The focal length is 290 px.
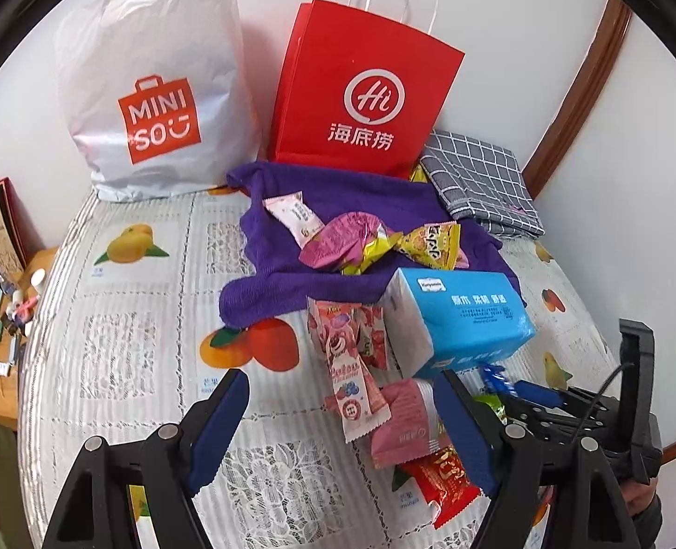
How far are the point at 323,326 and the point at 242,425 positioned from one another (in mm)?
101

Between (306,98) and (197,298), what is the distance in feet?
0.893

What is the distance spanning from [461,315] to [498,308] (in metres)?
0.057

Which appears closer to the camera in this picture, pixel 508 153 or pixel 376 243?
pixel 376 243

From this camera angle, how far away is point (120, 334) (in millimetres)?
191

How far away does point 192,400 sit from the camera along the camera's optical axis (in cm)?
17.9

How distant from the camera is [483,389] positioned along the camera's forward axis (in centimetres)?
25.2

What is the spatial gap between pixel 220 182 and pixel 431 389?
0.349 meters

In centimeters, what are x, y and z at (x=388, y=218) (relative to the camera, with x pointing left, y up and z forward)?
(-7.2, 8.1, 40.3)

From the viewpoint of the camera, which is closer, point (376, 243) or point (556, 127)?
point (376, 243)

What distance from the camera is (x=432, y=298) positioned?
9.26 inches

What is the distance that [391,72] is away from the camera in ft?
0.999

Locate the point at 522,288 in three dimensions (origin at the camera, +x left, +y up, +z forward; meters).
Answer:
(-0.304, -0.017, 0.403)

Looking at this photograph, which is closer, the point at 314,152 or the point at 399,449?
the point at 399,449

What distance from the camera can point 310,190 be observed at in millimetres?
392

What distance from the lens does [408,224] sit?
16.12 inches

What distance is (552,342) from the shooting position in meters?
0.337
